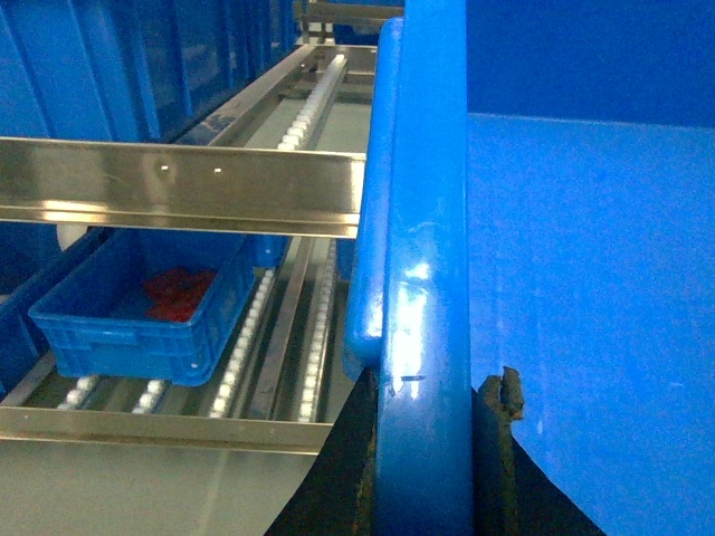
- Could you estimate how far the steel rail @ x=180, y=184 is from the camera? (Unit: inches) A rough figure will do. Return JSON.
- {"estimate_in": 19}
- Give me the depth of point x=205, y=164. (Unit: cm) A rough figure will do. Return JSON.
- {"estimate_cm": 47}
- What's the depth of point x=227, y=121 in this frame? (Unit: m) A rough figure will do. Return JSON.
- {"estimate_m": 0.56}
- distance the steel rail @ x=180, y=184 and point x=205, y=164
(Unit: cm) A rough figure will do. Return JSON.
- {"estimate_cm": 4}
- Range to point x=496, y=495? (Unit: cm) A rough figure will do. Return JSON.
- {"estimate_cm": 7}
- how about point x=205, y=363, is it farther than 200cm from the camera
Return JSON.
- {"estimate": false}
